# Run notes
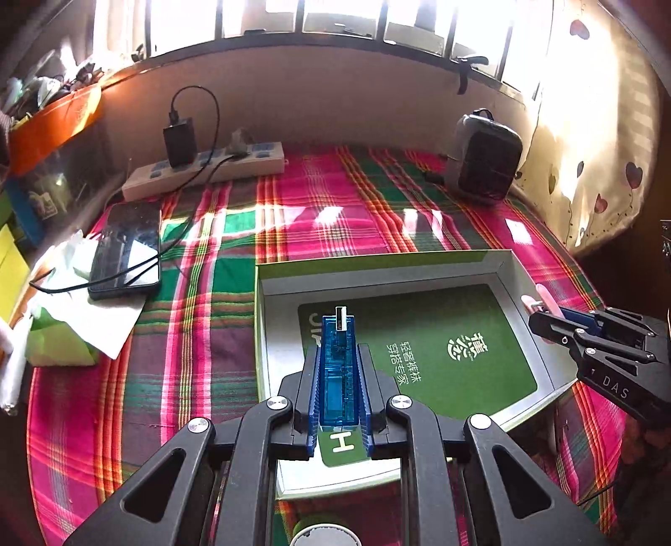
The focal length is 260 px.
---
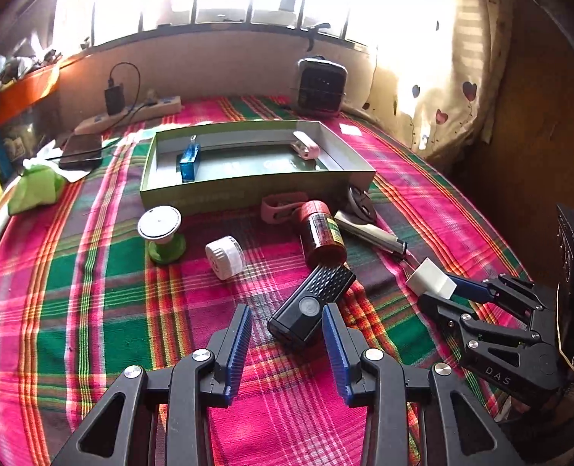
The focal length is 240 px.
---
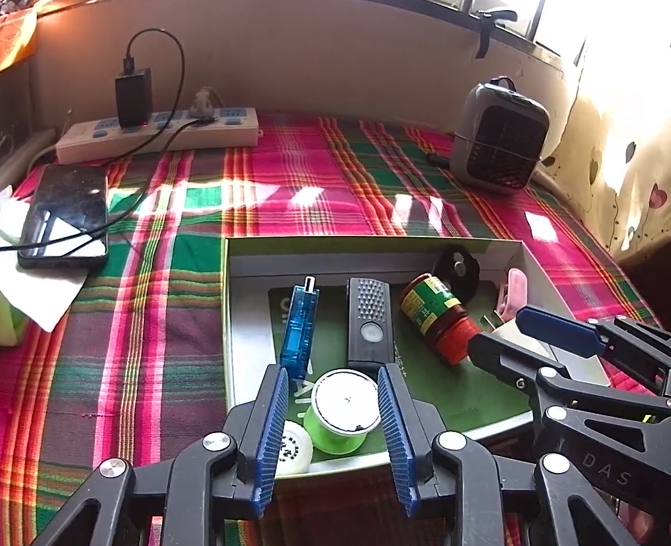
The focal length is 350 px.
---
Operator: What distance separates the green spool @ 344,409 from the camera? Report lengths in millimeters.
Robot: 147
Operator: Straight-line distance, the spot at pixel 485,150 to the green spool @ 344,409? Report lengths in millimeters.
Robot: 356
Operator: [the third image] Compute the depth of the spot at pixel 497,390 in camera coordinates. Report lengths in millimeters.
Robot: 205
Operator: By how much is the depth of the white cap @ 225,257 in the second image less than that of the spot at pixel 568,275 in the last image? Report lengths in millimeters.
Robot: 175
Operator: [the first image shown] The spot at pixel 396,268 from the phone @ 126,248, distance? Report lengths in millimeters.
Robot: 258
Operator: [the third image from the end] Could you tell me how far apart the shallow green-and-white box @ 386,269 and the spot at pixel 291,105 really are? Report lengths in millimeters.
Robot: 362
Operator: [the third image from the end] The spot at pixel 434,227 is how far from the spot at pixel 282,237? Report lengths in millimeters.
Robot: 174
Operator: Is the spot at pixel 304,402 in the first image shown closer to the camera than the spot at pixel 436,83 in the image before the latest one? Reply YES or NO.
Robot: YES
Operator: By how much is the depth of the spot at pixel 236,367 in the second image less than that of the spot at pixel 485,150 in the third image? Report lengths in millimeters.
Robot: 300
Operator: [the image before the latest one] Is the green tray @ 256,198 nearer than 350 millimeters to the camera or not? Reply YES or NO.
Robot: YES
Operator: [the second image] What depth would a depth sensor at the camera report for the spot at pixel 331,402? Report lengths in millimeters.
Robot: 112
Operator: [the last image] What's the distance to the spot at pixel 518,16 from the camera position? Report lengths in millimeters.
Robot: 425
